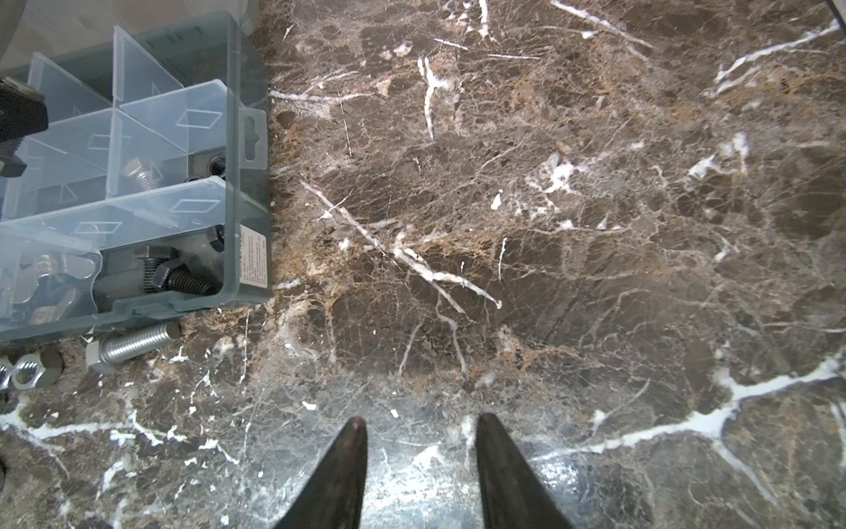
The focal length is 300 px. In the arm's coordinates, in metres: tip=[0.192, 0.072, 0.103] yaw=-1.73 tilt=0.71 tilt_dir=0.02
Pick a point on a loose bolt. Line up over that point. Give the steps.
Loose bolt: pixel (132, 345)
Where the gripper would land: (443, 383)
Error right in the image ≈ -0.212 m
Error up in the image ≈ 0.022 m
Image right, in the arm's axes = (cos(yaw), sin(yaw)) = (cos(-1.73), sin(-1.73)) = (-0.159, -0.987)
Image up, in the arm's axes = (-sin(yaw), cos(yaw)) = (0.987, -0.159)
Move = error right × image right + error up × image up = -0.212 × (-0.159, -0.987) + 0.022 × (0.987, -0.159) = (0.055, 0.206) m
New position = tip + move = (0.192, 0.072) + (0.055, 0.206) = (0.247, 0.278) m
Length of the move = √(0.055² + 0.206²) = 0.213 m
Already lined up (within 0.02 m)? 0.213 ≥ 0.02, so no
